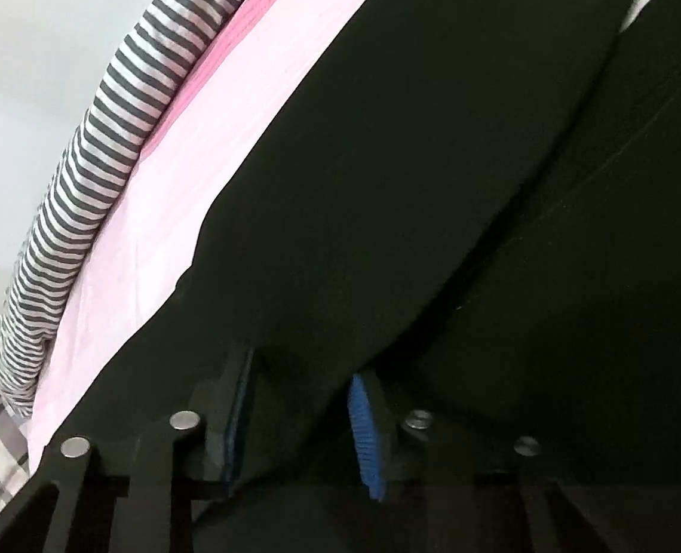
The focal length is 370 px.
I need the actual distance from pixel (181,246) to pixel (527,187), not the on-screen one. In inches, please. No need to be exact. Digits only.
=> 8
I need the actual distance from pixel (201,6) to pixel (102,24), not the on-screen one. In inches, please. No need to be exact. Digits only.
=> 7
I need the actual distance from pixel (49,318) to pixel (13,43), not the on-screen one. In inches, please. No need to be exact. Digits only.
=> 16
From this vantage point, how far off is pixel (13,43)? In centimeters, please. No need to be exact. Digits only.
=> 25
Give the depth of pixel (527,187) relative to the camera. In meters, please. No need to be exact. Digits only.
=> 0.10
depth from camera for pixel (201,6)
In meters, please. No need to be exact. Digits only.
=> 0.26
